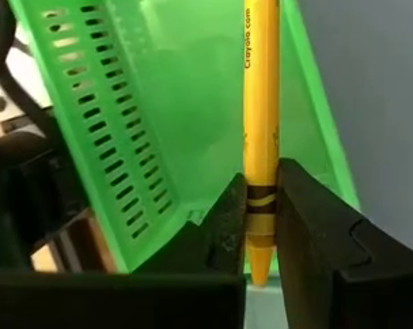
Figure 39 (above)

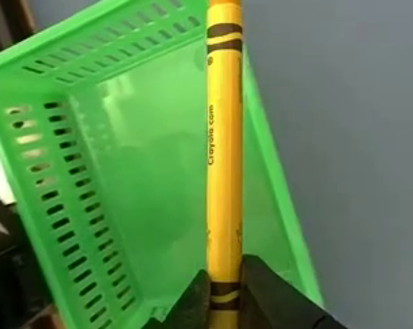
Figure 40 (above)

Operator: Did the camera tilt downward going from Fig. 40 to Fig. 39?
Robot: yes
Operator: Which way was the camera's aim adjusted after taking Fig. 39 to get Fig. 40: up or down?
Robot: up
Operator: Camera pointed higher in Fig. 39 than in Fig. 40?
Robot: no
